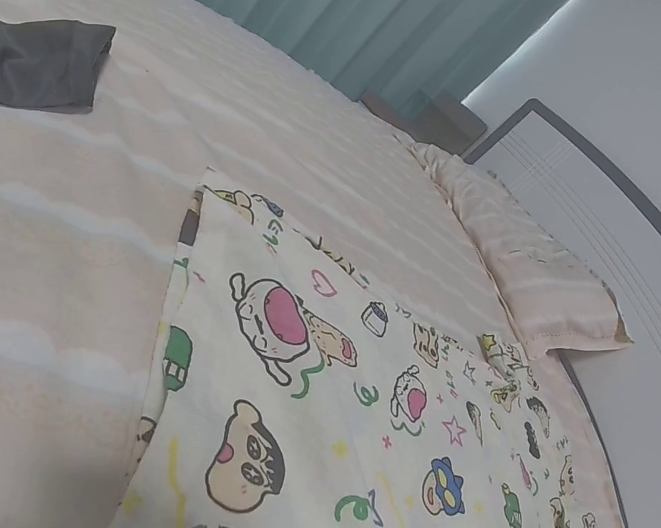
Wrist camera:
> In this picture, how far from the camera is the surface at (x=271, y=310)?
A: 18.3 cm B: 72.9 cm C: 36.5 cm
A: 18.3 cm
> Give the depth of the surface at (x=319, y=37) relative to the camera.
A: 352.4 cm B: 572.4 cm C: 133.6 cm D: 216.9 cm
C: 133.6 cm
> the camera and the surface at (x=245, y=109) more than 90 cm apart?
A: Yes B: No
B: No
> What depth would a depth sensor at the camera report for the surface at (x=56, y=17)?
A: 15.1 cm B: 28.6 cm C: 54.2 cm
B: 28.6 cm
> What distance is the surface at (x=33, y=79) from the camera at?
A: 28.6 cm B: 11.5 cm C: 18.1 cm
C: 18.1 cm
> How far is the surface at (x=345, y=330) from where the picture was taken?
A: 12.3 cm B: 25.0 cm
B: 25.0 cm
> How far apart, point to point, are the surface at (x=345, y=330) and the surface at (x=245, y=109)?
A: 14.9 cm B: 29.6 cm
B: 29.6 cm
